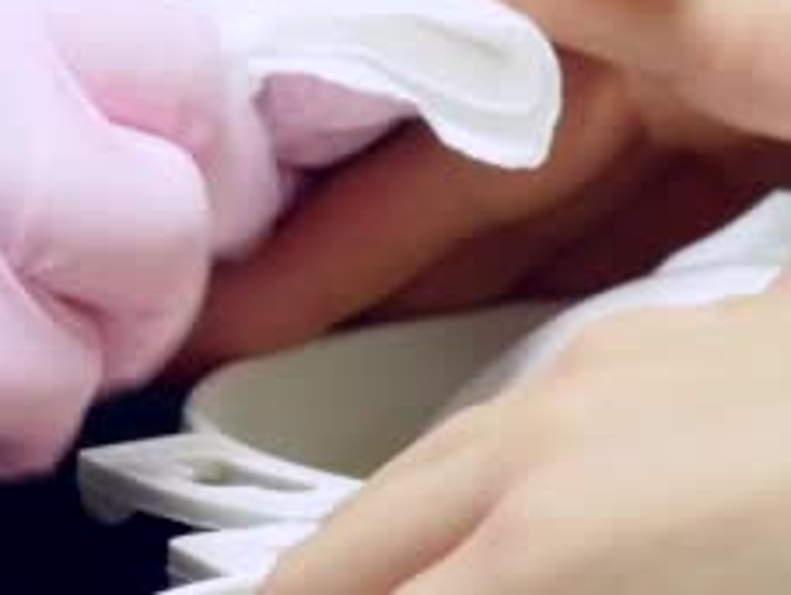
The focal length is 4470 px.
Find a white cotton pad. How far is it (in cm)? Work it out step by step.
Location: (404, 57)
Edge pixels: (201, 1), (561, 99)
Size in pixels = sqrt((561 - 201)**2 + (99 - 1)**2) = 373 px
Real size ~ 5.9 cm
Distance = focal length * real size / size in pixels = 4470 * 5.9 / 373 = 70.7 cm
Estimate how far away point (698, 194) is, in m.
0.806
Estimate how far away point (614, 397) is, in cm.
64.0
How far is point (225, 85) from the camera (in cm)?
70.7
